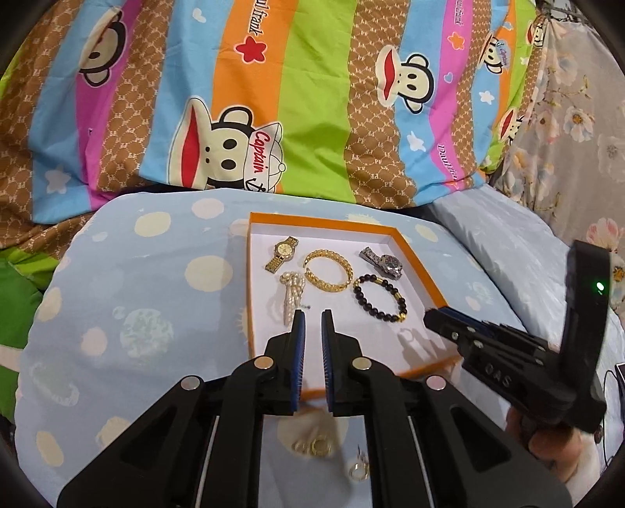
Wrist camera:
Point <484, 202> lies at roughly 60.1 centimeters from the camera.
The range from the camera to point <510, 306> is 31.9 centimeters.
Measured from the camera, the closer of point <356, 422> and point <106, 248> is point <356, 422>.
